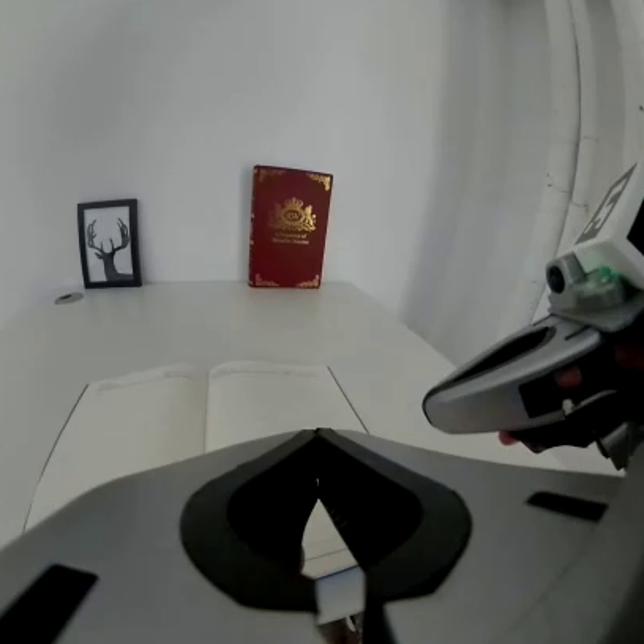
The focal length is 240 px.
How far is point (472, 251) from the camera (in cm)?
73.8
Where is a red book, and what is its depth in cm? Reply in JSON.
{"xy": [291, 204], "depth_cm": 50.0}
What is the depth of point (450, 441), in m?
0.203
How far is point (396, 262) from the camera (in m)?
0.681
